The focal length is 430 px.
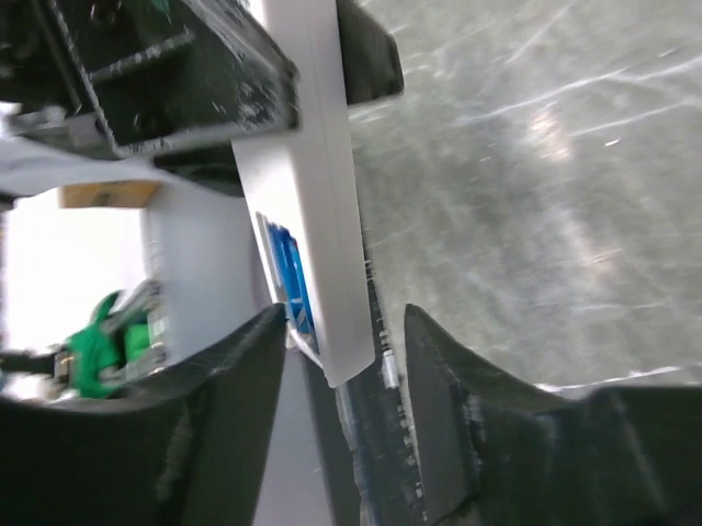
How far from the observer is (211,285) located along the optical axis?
61.3cm

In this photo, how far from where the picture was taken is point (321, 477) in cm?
41.1

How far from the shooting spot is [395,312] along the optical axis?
0.359 meters

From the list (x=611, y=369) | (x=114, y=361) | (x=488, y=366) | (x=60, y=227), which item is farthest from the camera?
(x=60, y=227)

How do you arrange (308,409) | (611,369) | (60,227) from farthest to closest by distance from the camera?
(60,227)
(308,409)
(611,369)

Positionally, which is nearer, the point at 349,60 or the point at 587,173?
the point at 349,60

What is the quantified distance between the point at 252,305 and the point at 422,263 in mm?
260

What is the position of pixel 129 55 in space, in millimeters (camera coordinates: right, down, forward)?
(-67, -60, 124)

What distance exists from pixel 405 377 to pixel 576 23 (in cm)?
27.2

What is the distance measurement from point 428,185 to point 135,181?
616 millimetres

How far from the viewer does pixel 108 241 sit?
1064 mm

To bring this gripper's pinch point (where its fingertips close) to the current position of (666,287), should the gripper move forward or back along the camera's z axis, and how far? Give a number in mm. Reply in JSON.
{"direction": "forward", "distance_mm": 72}

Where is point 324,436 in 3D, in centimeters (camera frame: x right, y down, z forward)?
(-3.4, 16.9, 41.2)

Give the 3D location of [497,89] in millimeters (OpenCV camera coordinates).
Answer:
(96, -119, 298)

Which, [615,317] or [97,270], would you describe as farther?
[97,270]

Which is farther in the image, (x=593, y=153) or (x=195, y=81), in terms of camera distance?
(x=593, y=153)

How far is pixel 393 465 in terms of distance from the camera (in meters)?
0.350

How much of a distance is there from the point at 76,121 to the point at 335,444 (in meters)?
0.347

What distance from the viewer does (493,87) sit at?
0.301m

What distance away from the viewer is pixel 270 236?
0.139 meters

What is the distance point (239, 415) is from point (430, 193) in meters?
0.272

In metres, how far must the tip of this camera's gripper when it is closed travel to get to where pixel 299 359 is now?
0.314

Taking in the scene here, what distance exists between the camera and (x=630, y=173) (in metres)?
0.236

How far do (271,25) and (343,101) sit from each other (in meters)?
0.023

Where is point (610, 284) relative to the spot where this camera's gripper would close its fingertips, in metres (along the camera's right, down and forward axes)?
(0.147, -0.005, 0.091)

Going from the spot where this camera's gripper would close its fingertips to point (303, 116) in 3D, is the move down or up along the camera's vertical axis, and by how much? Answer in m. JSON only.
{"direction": "up", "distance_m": 0.051}

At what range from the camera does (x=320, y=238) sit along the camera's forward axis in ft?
0.384
